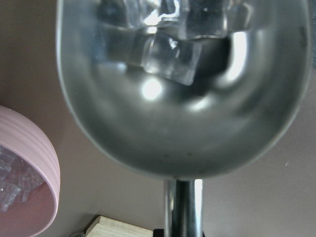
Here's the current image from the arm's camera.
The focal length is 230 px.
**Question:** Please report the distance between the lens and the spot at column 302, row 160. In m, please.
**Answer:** 0.375 m.

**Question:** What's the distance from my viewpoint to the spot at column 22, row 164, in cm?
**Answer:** Somewhere near 30.6 cm.

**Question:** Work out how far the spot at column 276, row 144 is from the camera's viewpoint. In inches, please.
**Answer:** Close to 13.9 in.

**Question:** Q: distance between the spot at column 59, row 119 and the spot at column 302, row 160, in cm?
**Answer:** approx 38.3 cm

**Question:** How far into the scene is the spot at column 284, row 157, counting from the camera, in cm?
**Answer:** Roughly 36.9 cm from the viewpoint.

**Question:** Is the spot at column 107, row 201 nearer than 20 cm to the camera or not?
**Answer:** nope

